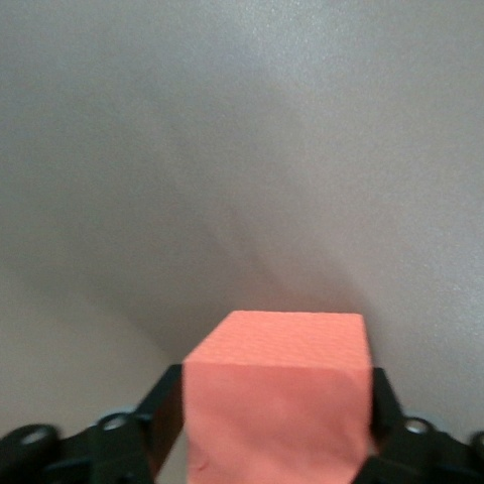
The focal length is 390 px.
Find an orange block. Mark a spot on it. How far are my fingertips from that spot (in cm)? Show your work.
Where the fingertips would meet: at (277, 394), depth ≈ 16.4 cm
Orange block: at (279, 382), depth ≈ 11.9 cm
Ahead = object depth - fingertip depth = 11.9 - 16.4 = -4.5 cm
Right of the fingertips ≈ 0.4 cm
Down from the fingertips ≈ -2.1 cm
Straight-line distance = sqrt(ahead^2 + right^2 + down^2) = sqrt((-4.5)^2 + 0.4^2 + (-2.1)^2) = 5.0 cm
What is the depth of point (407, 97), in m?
0.163
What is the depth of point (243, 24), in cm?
16.6
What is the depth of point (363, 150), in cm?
16.7
